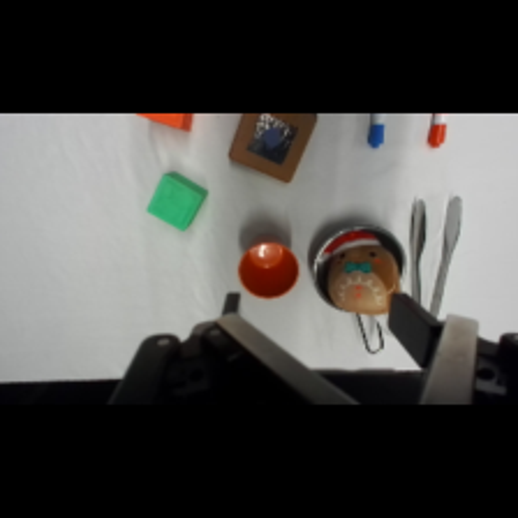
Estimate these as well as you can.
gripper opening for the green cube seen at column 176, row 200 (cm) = 5.6
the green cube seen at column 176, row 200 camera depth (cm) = 37.0
